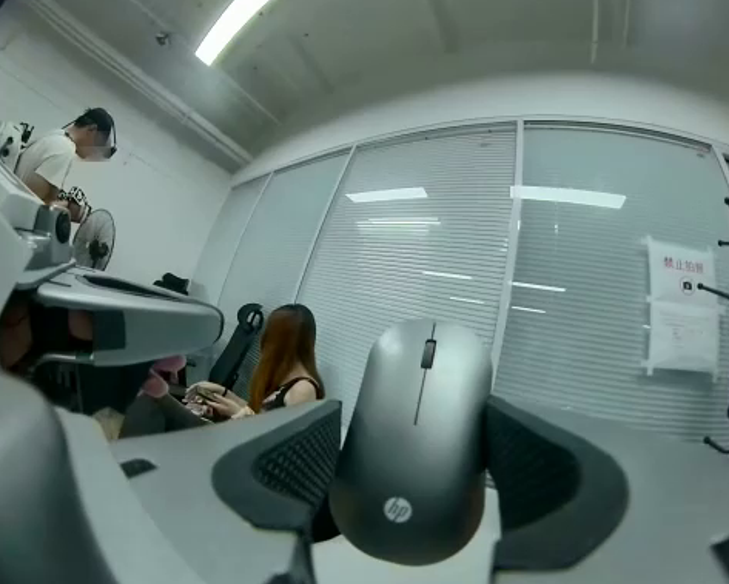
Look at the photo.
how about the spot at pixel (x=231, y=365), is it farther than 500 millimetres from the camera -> yes
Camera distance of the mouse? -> about 74 millimetres
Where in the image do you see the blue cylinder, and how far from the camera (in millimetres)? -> I can't tell, because I don't see any blue cylinder.
